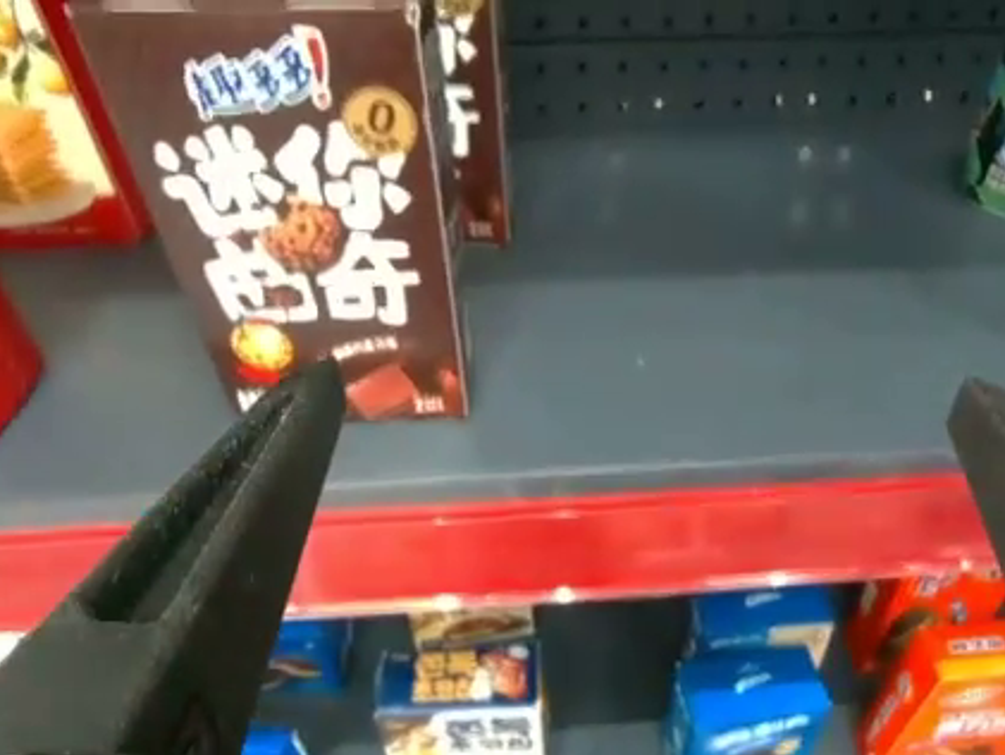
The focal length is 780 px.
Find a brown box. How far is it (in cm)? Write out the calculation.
Pixel: (280, 118)
Endpoints: (154, 213), (454, 198)
Span in pixels = sqrt((454 - 154)^2 + (213 - 198)^2) = 300 px
Actual span: about 9.5 cm
Distance = focal length * actual span / span in pixels = 780 * 9.5 / 300 = 24.7 cm
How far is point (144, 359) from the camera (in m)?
0.336
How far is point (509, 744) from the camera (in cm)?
53.9
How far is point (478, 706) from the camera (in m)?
0.508
